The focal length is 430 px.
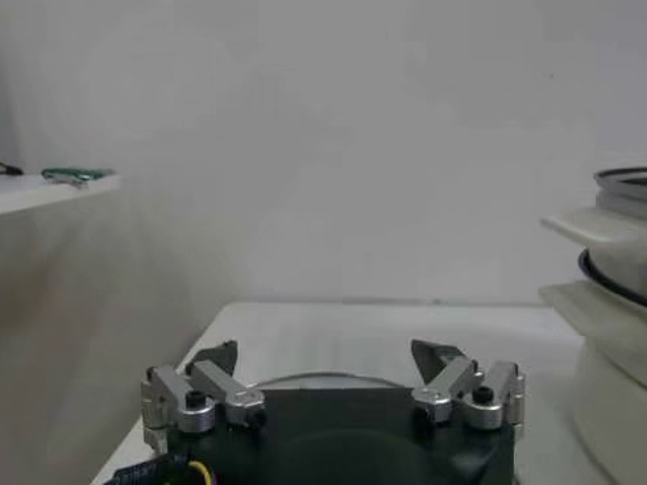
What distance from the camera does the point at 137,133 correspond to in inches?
25.26

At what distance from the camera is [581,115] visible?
59.1 cm

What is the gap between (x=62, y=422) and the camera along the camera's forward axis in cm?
77.6

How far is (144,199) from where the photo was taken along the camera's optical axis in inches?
26.17

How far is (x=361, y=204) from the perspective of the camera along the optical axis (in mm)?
643

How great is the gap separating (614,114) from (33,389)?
3.390 feet

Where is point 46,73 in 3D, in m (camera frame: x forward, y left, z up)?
(0.629, 0.417, 0.255)

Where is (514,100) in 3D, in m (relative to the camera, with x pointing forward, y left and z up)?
(0.594, -0.256, 0.190)

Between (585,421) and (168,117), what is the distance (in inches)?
24.28

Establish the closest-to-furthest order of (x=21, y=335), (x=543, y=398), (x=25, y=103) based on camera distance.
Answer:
(x=543, y=398) → (x=25, y=103) → (x=21, y=335)

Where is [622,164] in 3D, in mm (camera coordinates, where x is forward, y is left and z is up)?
(603, -405, 106)

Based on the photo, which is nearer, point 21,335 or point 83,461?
point 21,335

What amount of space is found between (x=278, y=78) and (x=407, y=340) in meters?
0.397

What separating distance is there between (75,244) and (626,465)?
74.3 centimetres

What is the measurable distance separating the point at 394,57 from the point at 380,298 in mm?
347

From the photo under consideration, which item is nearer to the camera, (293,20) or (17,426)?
(293,20)

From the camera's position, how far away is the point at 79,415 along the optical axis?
770 millimetres

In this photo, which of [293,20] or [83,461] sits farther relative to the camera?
[83,461]

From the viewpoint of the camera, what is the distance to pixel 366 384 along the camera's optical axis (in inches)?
17.85

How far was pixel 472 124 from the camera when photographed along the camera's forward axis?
605 millimetres

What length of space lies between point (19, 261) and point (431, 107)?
706mm

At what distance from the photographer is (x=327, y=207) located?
0.648 meters

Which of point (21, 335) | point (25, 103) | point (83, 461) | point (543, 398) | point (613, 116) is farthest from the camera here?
point (83, 461)
